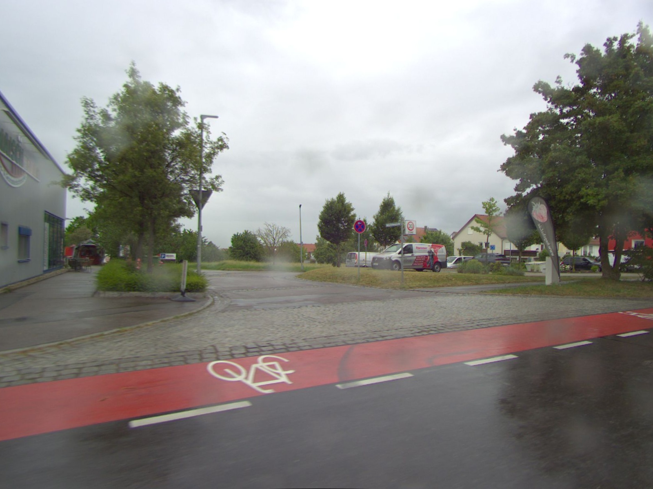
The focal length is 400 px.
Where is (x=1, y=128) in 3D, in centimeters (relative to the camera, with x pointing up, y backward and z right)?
(357, -1279, -1045)

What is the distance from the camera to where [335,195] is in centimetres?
2946

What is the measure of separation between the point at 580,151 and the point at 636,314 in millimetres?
7605

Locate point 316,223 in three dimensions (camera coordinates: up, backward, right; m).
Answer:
(1.48, -29.34, -0.75)

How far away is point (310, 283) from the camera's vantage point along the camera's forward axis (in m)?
17.6

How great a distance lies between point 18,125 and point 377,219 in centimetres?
2219

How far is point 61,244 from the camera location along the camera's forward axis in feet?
85.9

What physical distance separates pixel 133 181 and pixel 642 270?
1938cm

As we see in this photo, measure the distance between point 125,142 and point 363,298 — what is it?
27.0ft

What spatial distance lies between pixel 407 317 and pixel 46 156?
18552 millimetres

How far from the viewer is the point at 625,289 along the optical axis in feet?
44.9

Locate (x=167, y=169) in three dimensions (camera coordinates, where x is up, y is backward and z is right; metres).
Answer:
(2.14, -11.91, -4.75)

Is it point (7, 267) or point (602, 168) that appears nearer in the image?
point (7, 267)

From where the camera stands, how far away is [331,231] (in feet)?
94.5

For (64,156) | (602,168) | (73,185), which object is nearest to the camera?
(64,156)

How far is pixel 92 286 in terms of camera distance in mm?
11972

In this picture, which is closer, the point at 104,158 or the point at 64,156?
the point at 64,156

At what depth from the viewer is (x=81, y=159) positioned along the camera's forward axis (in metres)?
11.4

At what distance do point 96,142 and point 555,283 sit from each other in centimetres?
1592

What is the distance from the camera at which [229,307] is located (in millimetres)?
9904

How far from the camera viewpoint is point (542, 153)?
1613 cm

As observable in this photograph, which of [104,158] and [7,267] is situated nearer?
[104,158]

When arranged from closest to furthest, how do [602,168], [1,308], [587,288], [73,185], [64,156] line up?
[1,308] < [64,156] < [73,185] < [587,288] < [602,168]
